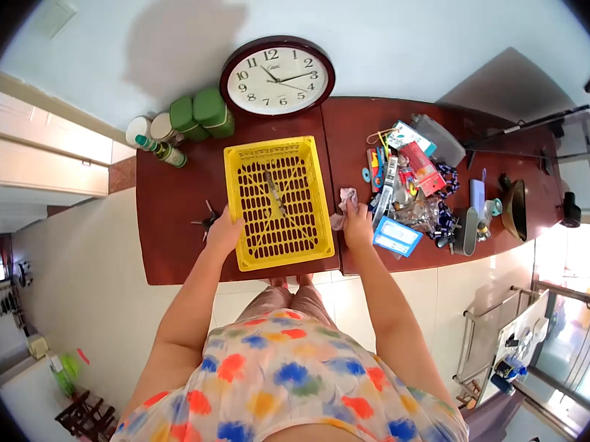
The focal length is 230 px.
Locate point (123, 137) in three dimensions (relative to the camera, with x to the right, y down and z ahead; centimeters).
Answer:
(-54.3, -26.9, 52.4)

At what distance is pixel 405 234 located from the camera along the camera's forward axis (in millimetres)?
604

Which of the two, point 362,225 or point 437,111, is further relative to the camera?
point 437,111

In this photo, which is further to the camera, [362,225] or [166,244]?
[166,244]

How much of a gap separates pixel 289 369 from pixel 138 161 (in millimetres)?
779

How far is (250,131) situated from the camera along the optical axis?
0.643 metres

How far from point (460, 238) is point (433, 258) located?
119 millimetres

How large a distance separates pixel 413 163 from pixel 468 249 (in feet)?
1.160

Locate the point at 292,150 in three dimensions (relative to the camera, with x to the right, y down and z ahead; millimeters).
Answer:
(-6, -188, 584)

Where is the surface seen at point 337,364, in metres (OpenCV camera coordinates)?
(0.056, 0.195, 0.258)

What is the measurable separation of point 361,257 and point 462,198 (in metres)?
0.507

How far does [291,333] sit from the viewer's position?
13.44 inches

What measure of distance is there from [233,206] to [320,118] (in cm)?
37.4

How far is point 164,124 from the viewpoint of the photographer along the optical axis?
20.72 inches

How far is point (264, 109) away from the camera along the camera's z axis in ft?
1.946

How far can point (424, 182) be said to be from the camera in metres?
0.534

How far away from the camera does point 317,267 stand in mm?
659

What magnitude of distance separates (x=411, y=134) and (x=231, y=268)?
26.34 inches

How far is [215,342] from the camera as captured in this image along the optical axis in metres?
0.301

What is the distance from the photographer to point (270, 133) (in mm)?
650
